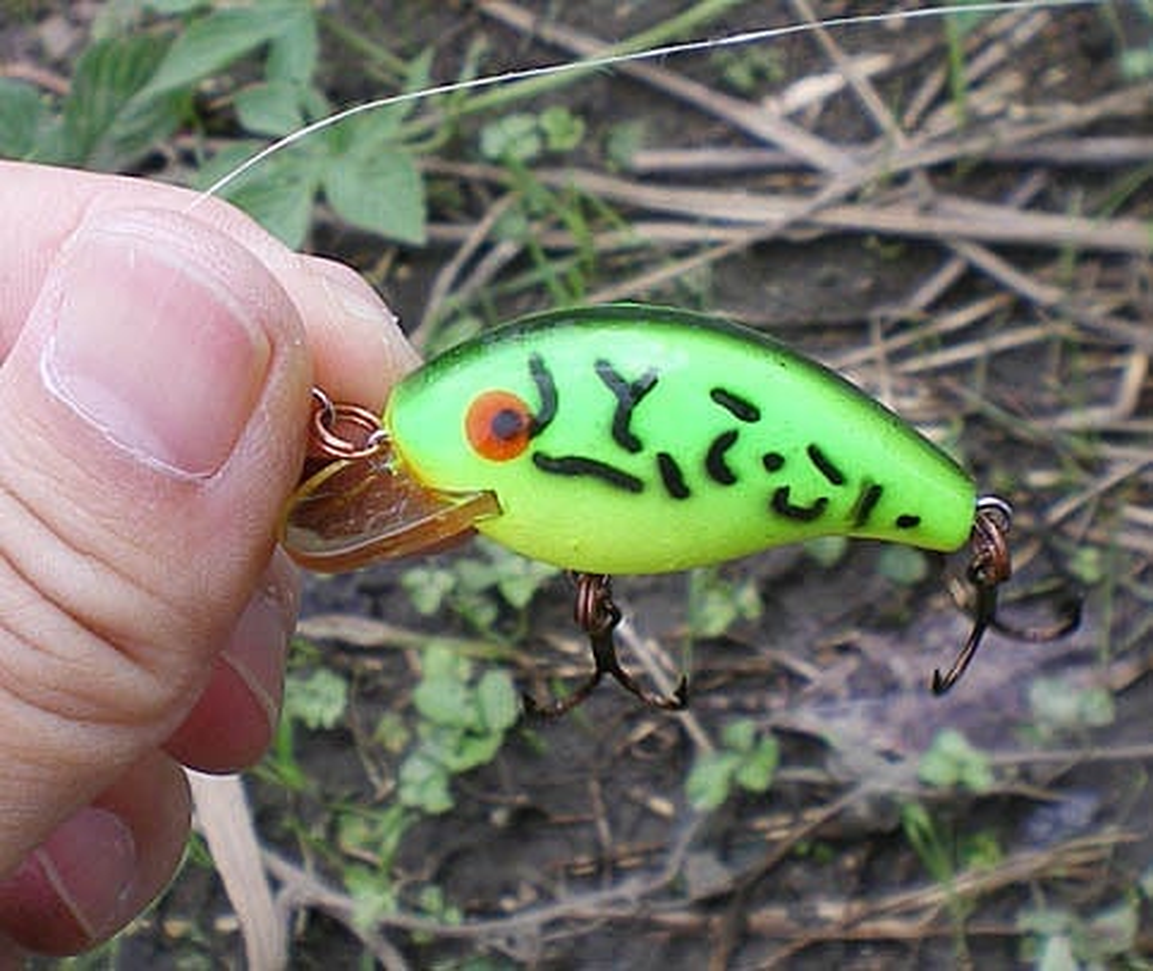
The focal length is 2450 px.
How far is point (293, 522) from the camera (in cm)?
15.6
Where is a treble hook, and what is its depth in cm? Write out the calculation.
Position in the image: (986, 589)
Opposite edges: (948, 689), (1003, 501)
Apparent size = sqrt((1003 - 948)^2 + (689 - 501)^2) = 196 px
True size: about 1.2 cm
Distance = focal length * true size / apparent size = 2450 * 1.2 / 196 = 15.0 cm
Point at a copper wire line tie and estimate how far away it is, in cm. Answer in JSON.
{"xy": [338, 424], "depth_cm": 16.2}
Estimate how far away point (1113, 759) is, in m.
0.23
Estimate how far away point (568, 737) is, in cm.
23.4
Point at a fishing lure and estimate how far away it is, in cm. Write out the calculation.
Position in the image: (635, 462)
Opposite edges: (319, 448), (1008, 513)
Apparent size = sqrt((1008 - 319)^2 + (513 - 448)^2) = 692 px
True size: about 4.1 cm
Distance = focal length * true size / apparent size = 2450 * 4.1 / 692 = 14.5 cm
